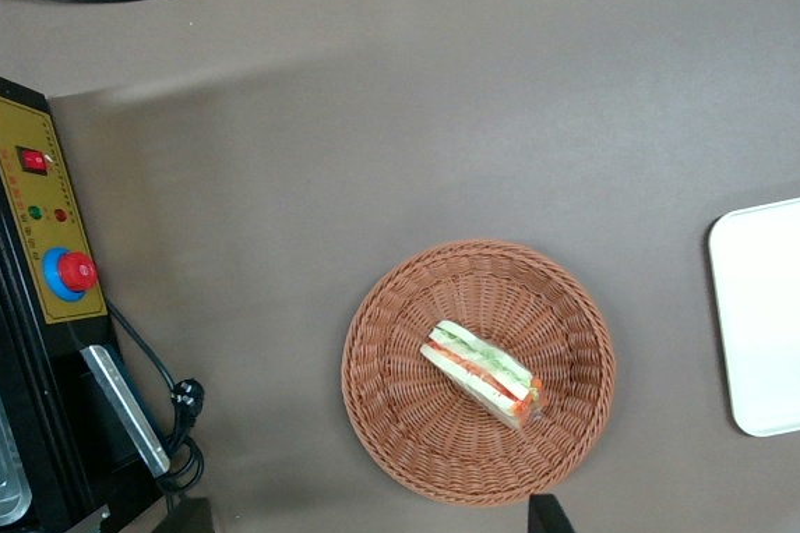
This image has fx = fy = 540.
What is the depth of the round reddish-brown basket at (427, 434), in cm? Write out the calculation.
True span ≈ 29.1 cm
Edge pixels: (349, 416), (606, 330)
Apparent span = √((606 - 349)² + (416 - 330)²) = 271 px
Depth = focal length × true span / apparent span = 540 × 29.1 / 271 = 58.0 cm
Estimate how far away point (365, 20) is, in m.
0.597
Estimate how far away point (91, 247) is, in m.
0.635
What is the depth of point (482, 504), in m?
0.597
